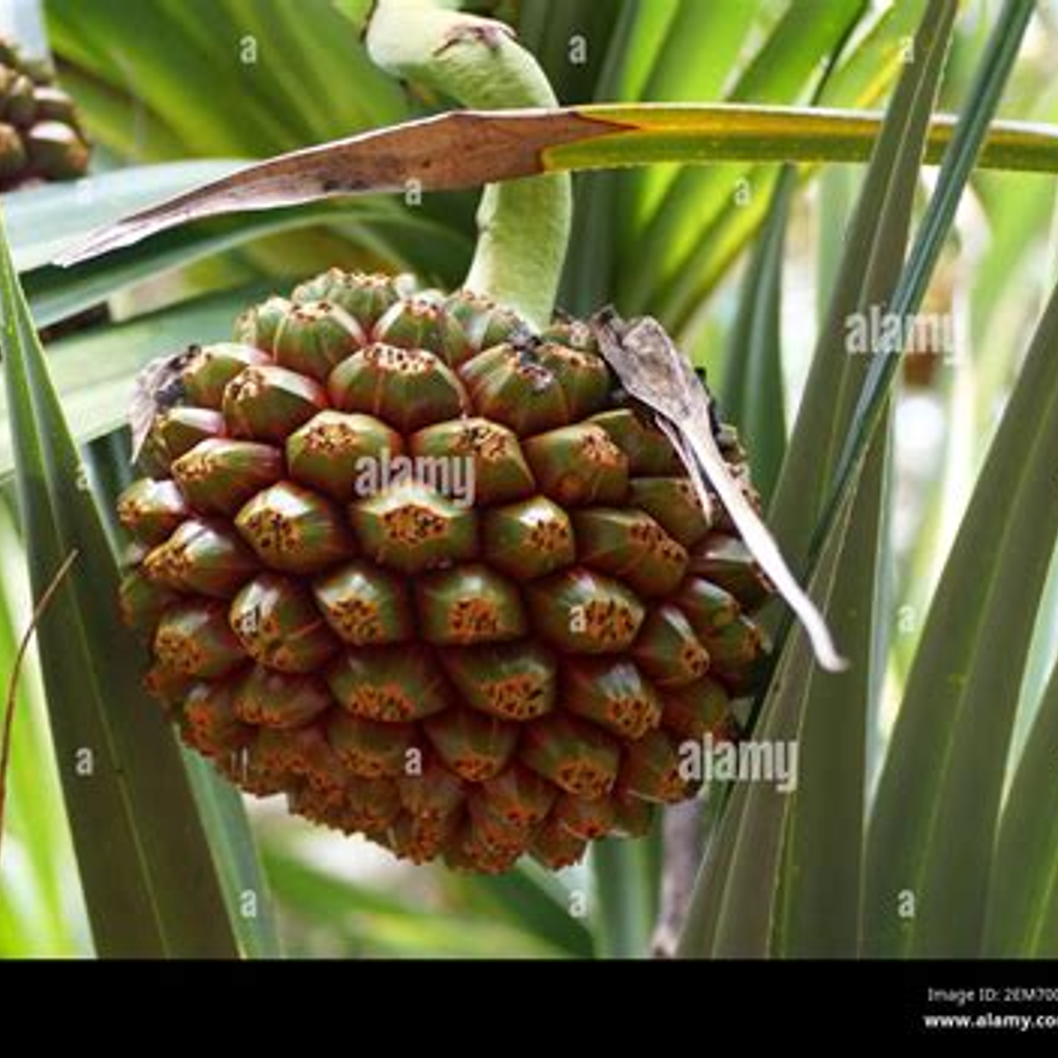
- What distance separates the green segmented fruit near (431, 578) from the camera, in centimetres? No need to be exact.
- Around 70 cm.
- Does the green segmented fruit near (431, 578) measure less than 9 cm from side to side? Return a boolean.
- false
